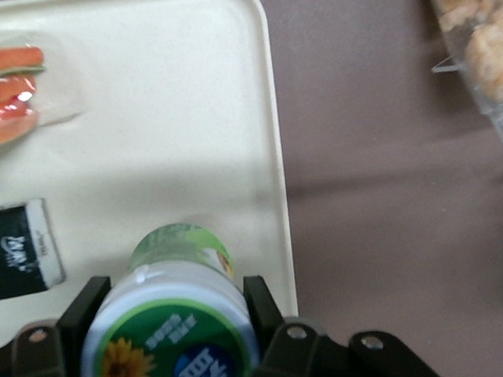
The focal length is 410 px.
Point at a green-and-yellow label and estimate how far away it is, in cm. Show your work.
Position in the image: (176, 352)
Edge pixels: (97, 352), (247, 352)
Apparent size = 247 - 97 = 150 px
Physical size ≈ 4.3 cm
Depth = focal length * physical size / apparent size = 410 * 4.3 / 150 = 11.8 cm
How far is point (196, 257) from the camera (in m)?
0.146
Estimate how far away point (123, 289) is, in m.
0.123
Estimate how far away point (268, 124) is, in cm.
25.1
